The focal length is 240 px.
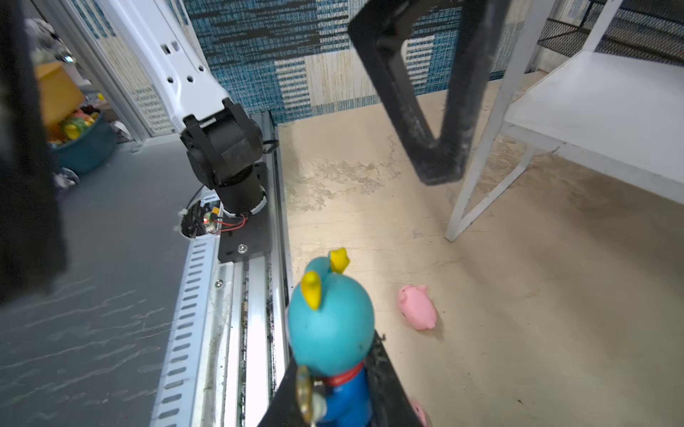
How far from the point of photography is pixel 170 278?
0.319 m

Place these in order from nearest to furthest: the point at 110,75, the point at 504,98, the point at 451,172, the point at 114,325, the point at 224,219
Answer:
1. the point at 451,172
2. the point at 504,98
3. the point at 114,325
4. the point at 224,219
5. the point at 110,75

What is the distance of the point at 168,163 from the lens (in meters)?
0.492

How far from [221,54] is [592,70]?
1.998ft

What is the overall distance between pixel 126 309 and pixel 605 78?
0.572 meters

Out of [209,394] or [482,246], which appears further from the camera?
[482,246]

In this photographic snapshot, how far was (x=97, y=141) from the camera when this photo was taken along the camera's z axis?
19.30 inches

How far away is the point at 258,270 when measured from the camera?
0.319 meters

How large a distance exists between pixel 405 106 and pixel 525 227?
13.00 inches

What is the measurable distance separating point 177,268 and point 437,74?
718 mm

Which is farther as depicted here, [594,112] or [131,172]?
[131,172]

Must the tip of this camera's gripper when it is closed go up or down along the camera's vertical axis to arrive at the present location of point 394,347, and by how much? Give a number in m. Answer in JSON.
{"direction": "down", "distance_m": 0.081}

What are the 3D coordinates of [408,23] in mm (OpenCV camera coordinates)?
(27, -68, 93)

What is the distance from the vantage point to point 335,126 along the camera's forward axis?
0.542 meters

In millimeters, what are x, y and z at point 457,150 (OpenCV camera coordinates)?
(38, -18, 78)

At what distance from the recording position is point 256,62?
54.7 cm

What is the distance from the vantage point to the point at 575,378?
0.713 feet

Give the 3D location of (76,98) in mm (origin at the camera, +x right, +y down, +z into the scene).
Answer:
(-510, -205, 469)

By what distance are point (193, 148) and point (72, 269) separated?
0.265 meters

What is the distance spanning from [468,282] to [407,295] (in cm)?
8.5

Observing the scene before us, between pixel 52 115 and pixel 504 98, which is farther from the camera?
pixel 52 115

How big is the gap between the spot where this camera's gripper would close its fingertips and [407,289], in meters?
0.184

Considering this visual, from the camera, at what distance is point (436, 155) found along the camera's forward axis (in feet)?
0.274

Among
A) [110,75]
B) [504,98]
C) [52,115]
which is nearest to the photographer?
[504,98]

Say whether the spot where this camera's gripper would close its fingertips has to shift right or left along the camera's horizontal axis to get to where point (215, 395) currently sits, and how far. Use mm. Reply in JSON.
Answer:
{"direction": "left", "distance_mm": 118}

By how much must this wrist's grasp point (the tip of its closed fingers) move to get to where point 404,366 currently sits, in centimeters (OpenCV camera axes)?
(6.6, 9.2, 14.0)

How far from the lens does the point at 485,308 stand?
263 millimetres
